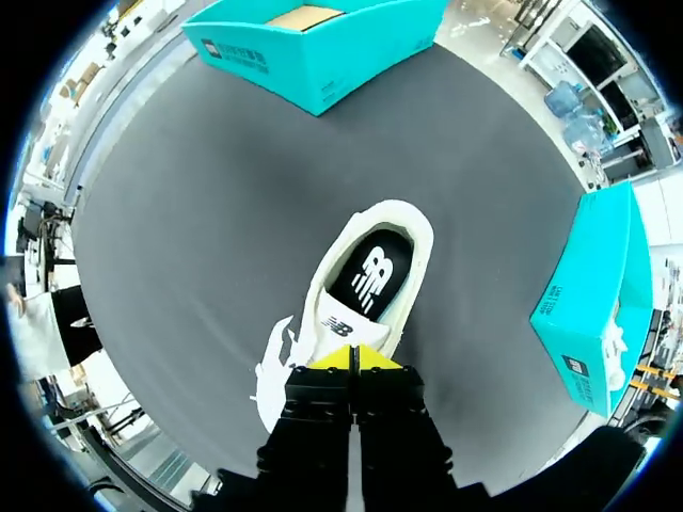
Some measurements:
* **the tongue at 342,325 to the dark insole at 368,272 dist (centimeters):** 7.9
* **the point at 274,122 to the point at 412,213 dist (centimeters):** 24.5
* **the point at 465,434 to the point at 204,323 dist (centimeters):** 42.2
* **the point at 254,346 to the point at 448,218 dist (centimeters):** 28.3
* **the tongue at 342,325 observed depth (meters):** 0.142
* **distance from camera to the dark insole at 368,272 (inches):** 8.3
